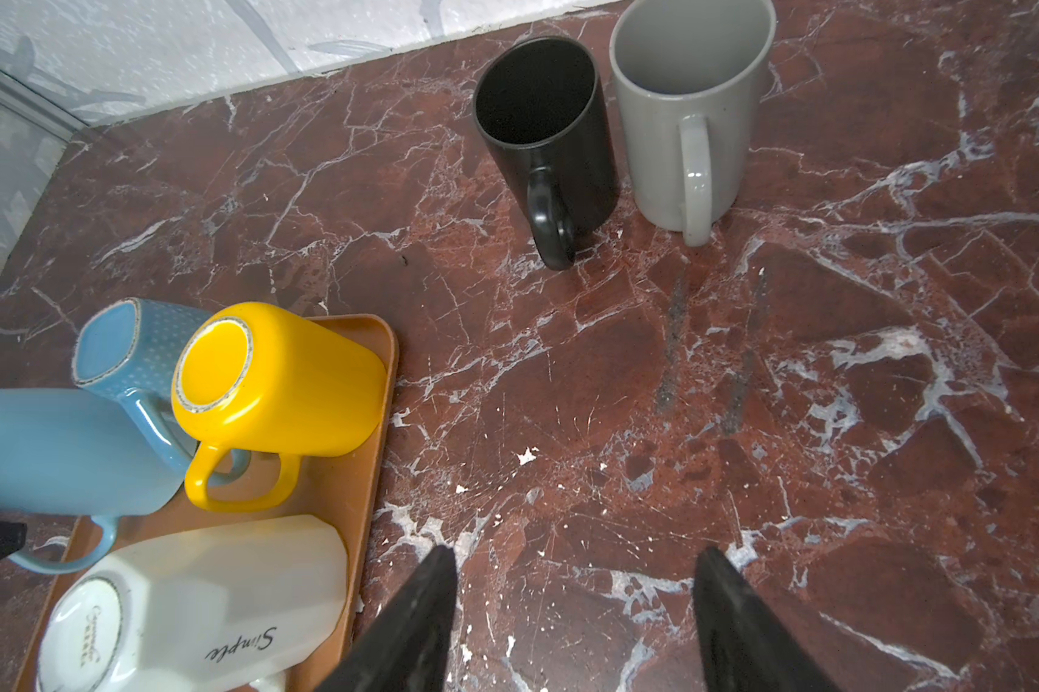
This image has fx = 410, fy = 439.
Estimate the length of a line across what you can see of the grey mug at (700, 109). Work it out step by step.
True span ≈ 7.2 cm
Opposite edges: (617, 100), (754, 115)
Span in the image = sqrt((754 - 617)^2 + (115 - 100)^2) = 138 px
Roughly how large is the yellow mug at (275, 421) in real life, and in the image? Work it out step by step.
True span ≈ 13.0 cm
Opposite edges: (268, 507), (285, 310)
Span in the image = sqrt((285 - 268)^2 + (507 - 310)^2) = 198 px
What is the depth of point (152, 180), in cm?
49.0
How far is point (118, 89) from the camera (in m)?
0.555
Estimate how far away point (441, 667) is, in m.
0.084
